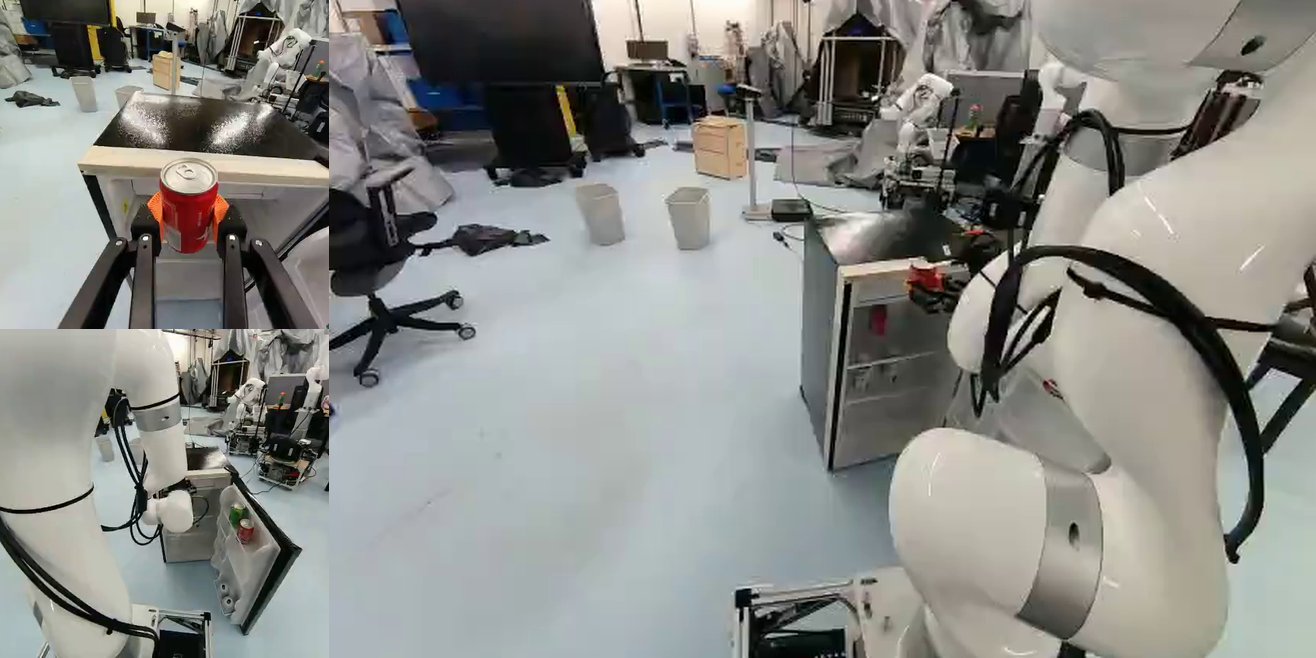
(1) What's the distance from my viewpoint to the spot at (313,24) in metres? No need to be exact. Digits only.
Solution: 2.2
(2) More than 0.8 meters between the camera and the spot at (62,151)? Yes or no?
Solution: yes
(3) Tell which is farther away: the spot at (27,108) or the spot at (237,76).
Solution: spot at (237,76)
